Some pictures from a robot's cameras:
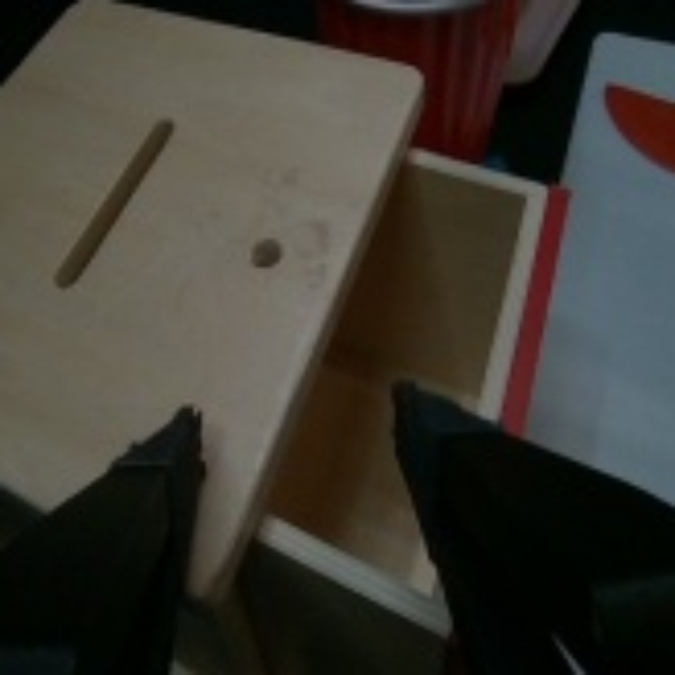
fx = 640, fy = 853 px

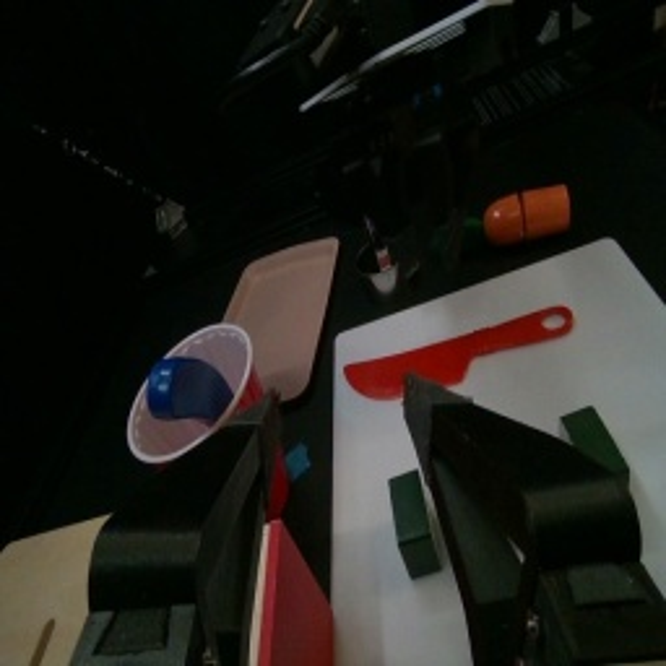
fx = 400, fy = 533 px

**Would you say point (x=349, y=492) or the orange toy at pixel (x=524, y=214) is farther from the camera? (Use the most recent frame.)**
Looks like the orange toy at pixel (x=524, y=214).

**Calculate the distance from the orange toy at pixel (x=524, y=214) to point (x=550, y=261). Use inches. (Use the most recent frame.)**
About 1.5 inches apart.

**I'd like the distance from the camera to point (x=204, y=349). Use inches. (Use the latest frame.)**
That's 11.7 inches.

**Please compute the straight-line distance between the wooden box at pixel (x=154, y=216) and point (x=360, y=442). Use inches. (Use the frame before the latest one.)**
roughly 4.0 inches

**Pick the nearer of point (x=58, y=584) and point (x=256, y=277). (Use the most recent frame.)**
Point (x=58, y=584) is closer.

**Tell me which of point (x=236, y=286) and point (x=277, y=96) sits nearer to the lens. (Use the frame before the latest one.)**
That would be point (x=236, y=286).

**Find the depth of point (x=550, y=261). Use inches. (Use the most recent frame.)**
Around 13.2 inches.

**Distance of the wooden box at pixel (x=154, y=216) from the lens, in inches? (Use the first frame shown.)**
Its depth is about 6.8 inches.

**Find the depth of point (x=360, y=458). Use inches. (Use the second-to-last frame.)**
Point (x=360, y=458) sits about 9.1 inches away.

